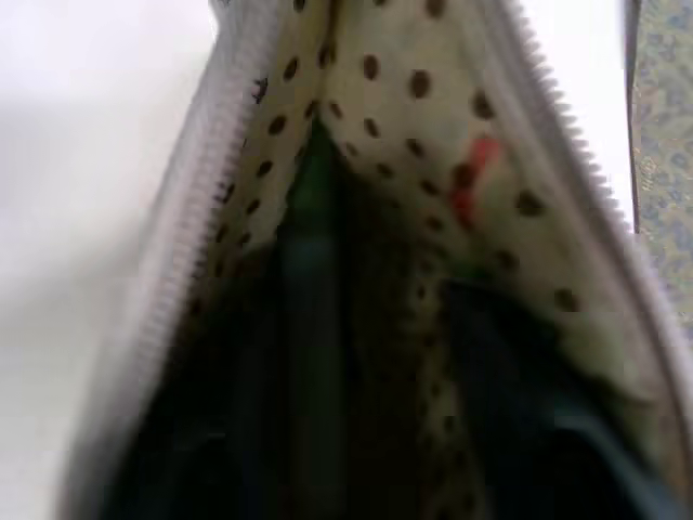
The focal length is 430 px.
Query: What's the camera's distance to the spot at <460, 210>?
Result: 71 mm
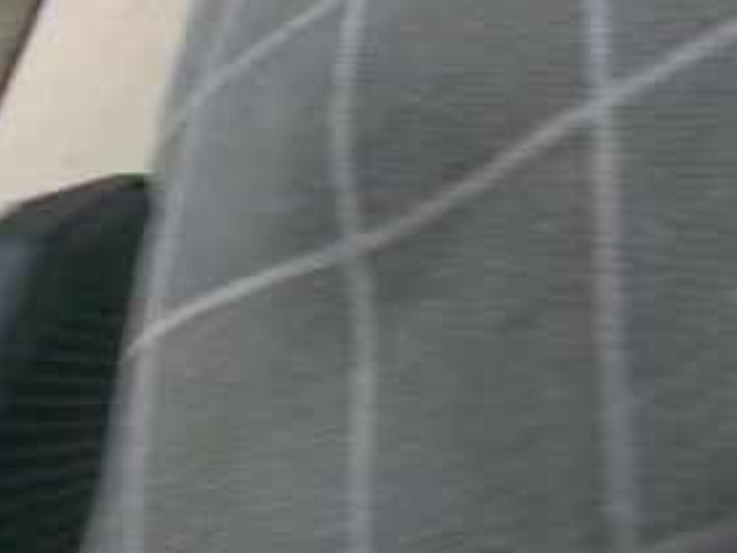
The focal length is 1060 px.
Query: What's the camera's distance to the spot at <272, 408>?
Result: 103 mm
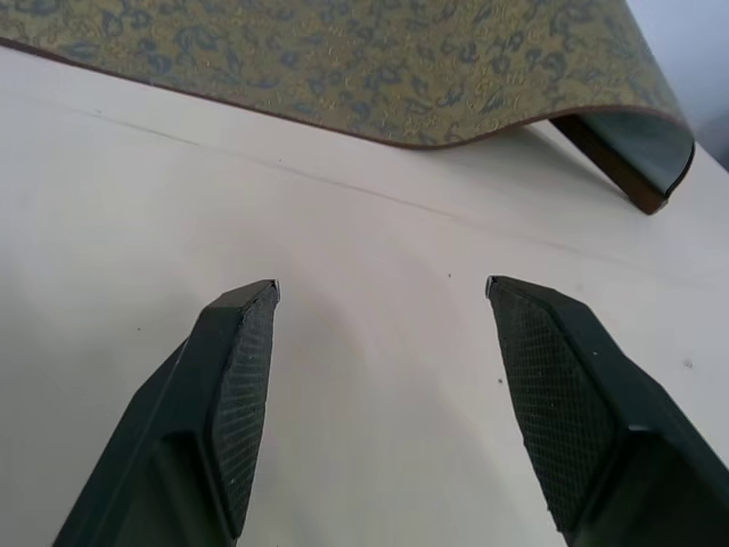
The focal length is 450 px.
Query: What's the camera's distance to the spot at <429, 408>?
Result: 126 mm
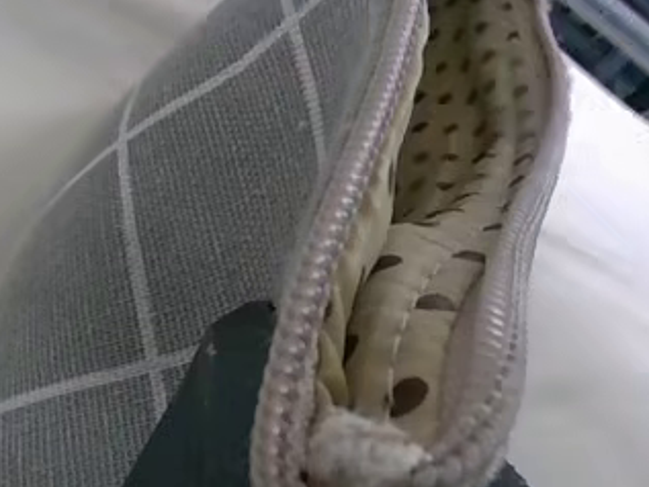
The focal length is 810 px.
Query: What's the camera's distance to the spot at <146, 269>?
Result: 110 mm
